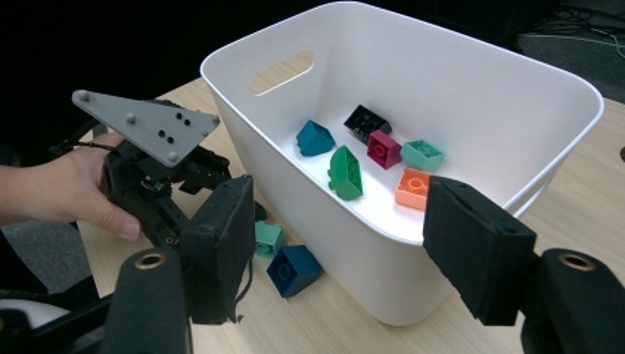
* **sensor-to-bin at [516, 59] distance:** 22.9 cm
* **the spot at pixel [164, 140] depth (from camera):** 22.6 cm
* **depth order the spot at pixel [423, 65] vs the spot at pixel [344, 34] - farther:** The spot at pixel [344, 34]
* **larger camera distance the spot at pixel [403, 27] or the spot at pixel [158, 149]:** The spot at pixel [403, 27]
